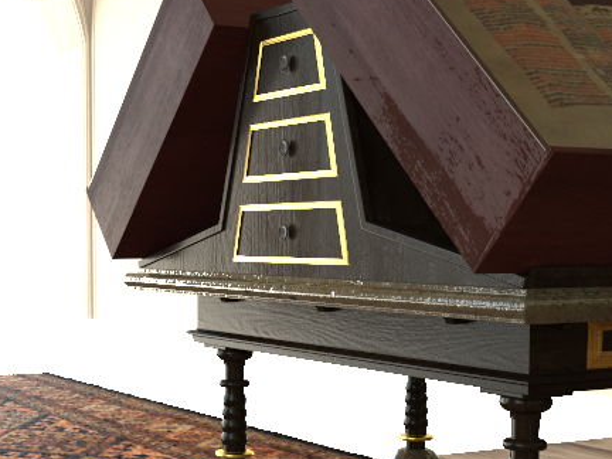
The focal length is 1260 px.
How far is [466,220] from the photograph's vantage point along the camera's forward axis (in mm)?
2210

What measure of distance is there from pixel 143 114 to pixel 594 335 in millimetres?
1372

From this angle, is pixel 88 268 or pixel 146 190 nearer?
pixel 146 190

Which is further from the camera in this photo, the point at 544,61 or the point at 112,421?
the point at 112,421

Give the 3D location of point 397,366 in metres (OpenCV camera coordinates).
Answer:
(0.20, 0.29, 2.70)

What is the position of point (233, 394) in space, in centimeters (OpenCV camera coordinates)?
(-20, 46, 345)

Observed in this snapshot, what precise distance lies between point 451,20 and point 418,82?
12 centimetres

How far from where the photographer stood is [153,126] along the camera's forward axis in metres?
3.24

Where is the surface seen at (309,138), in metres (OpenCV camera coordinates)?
(0.01, -0.20, 2.80)

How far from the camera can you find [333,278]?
2722mm

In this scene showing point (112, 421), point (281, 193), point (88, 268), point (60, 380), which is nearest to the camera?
point (281, 193)

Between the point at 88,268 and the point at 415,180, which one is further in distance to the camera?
the point at 88,268

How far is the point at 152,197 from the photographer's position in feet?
11.0

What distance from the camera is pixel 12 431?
7916 millimetres

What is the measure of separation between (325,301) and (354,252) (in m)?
0.13

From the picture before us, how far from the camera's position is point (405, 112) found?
7.73 feet

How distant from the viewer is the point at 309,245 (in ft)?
9.20

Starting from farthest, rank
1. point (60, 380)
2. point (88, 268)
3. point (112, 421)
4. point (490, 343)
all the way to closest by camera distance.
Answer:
point (88, 268), point (60, 380), point (112, 421), point (490, 343)

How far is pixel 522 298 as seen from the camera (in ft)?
7.19

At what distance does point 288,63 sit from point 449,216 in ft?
2.50

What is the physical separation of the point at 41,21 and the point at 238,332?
17.7 m

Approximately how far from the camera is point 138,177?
10.9ft

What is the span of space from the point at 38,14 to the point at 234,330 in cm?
1769
